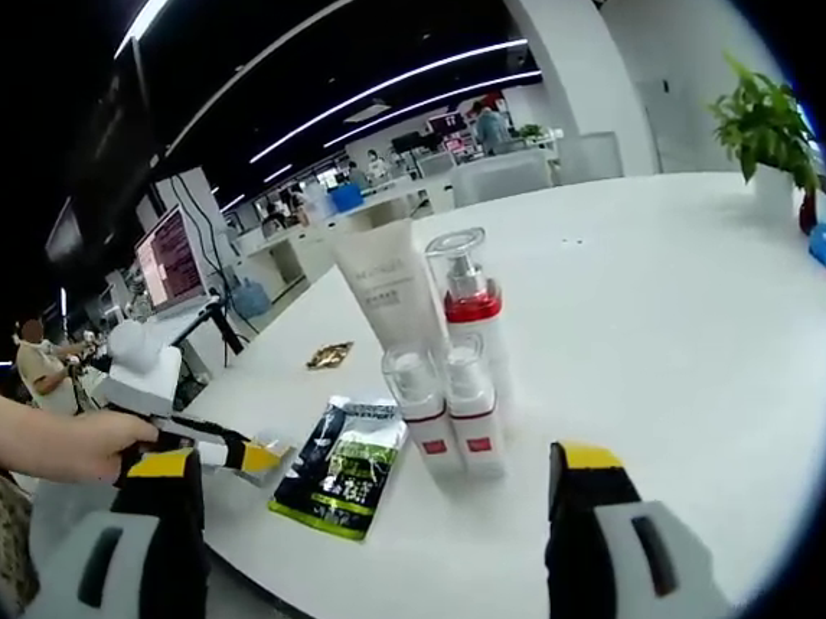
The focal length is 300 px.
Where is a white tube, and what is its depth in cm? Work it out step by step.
Position in the image: (382, 266)
Edge pixels: (358, 302), (427, 281)
Apparent span = sqrt((427 - 358)^2 + (302 - 281)^2) = 72 px
Real span ≈ 4.9 cm
Depth = focal length * real span / apparent span = 300 * 4.9 / 72 = 20.4 cm
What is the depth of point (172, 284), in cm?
63.8
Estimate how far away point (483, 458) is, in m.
0.18
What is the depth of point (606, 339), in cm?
25.0
